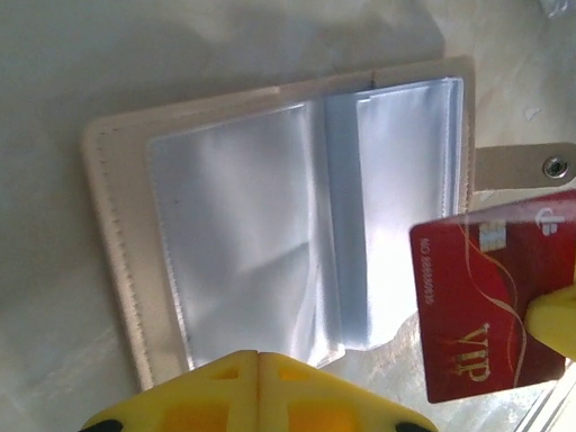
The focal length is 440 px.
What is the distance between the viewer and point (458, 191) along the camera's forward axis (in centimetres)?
20.8

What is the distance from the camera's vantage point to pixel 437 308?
160 millimetres

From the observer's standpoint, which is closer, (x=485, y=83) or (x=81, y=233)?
(x=81, y=233)

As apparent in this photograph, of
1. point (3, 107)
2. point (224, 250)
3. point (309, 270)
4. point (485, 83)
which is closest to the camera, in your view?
point (3, 107)

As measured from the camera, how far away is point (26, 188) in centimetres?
9.8

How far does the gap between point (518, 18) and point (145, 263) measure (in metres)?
0.201

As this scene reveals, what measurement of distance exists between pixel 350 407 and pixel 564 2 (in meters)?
0.250

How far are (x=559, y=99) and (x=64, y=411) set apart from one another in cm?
27.9

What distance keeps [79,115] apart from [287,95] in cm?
6.3

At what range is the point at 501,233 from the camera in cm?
14.8

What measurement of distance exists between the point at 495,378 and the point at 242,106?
5.49 inches

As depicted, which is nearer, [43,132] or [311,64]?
[43,132]

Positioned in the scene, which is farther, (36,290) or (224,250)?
(224,250)

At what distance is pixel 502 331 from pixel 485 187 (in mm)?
81

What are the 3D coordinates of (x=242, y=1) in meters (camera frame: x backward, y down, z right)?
(-0.123, -0.060, -0.013)

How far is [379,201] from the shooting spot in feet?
0.539

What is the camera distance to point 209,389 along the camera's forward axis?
0.241 feet

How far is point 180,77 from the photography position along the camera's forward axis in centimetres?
11.6

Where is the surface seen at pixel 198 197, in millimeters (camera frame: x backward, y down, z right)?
(-127, -5, -26)

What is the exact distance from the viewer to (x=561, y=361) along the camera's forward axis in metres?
0.174

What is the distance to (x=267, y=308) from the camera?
151mm

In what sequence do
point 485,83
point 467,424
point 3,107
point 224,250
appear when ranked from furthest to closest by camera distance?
point 467,424
point 485,83
point 224,250
point 3,107

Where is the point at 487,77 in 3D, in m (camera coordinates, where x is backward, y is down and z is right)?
(-0.206, -0.063, 0.090)
